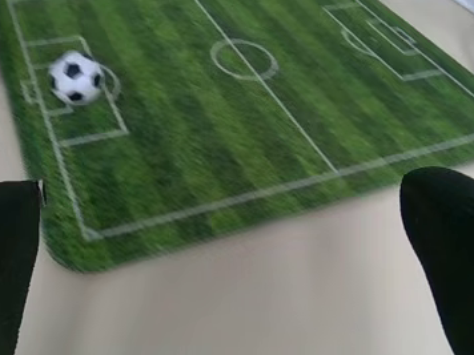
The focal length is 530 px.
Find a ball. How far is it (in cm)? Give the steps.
Location: (76, 75)
Edges: (51, 78), (103, 78)
Apparent size = 103 − 51 = 52 px
Real size ≈ 2.2 cm
Distance from the camera = focal length × real size ÷ apparent size = 530 × 2.2 ÷ 52 = 22.4 cm
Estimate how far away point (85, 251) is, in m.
0.181
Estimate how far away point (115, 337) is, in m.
0.161
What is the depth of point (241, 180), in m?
0.215
